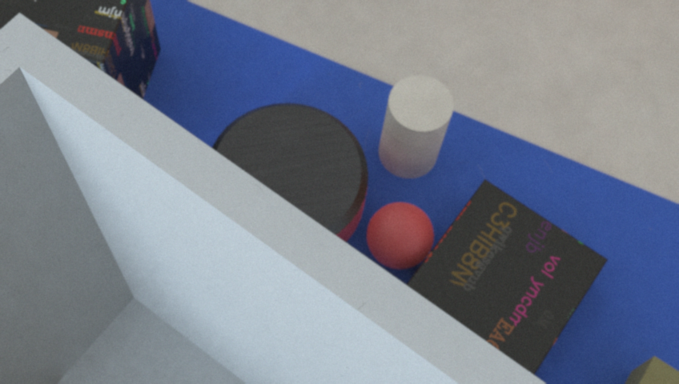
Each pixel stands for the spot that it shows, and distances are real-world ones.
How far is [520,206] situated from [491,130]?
0.068 metres

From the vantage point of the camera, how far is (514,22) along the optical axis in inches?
60.07

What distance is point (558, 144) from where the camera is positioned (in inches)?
56.19

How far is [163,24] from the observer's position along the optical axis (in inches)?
20.97

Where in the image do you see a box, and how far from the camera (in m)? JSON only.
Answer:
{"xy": [508, 275], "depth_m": 0.445}

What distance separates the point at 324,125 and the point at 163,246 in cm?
16.8

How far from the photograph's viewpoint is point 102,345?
1.460 ft

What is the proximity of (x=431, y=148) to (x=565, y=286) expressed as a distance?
0.326 feet

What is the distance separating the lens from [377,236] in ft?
1.480

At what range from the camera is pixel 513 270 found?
1.466ft

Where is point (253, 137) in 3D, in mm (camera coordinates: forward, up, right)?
(464, 29, -45)

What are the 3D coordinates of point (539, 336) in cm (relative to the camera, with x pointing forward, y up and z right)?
(43.3, -7.1, 9.8)

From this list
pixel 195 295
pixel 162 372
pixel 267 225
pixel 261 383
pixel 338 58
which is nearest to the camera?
pixel 267 225

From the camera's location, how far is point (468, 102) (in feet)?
4.762

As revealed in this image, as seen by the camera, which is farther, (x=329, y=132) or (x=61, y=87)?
(x=329, y=132)

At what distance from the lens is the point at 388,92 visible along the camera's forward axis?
521 millimetres

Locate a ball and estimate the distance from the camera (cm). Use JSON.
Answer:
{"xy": [399, 235], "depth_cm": 44.6}

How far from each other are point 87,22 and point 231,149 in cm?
9.5

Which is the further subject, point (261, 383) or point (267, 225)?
point (261, 383)
